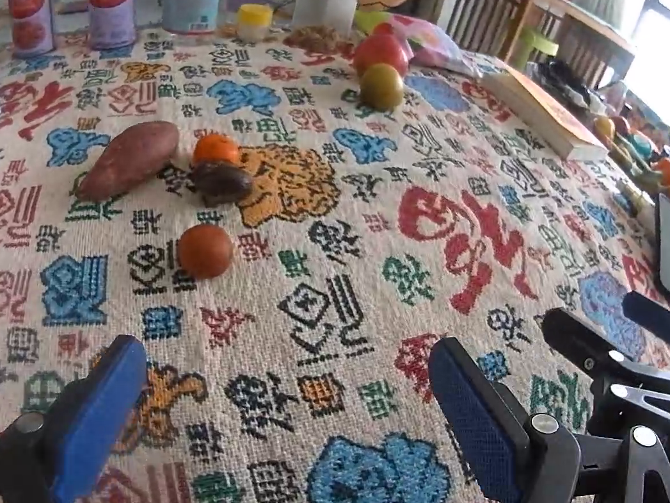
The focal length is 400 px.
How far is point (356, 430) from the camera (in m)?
0.179
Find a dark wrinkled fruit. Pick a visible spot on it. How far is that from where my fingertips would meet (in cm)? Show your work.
Where the fingertips would meet: at (283, 335), depth: about 13.1 cm
Dark wrinkled fruit: at (223, 182), depth: about 25.4 cm
Ahead = object depth - fingertip depth = 25.4 - 13.1 = 12.3 cm
Right of the fingertips: about -3.9 cm
Down from the fingertips: about -6.7 cm
Total distance = sqrt(ahead^2 + right^2 + down^2) = sqrt(12.3^2 + (-3.9)^2 + (-6.7)^2) = 14.5 cm
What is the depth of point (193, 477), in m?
0.153
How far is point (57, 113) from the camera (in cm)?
32.4
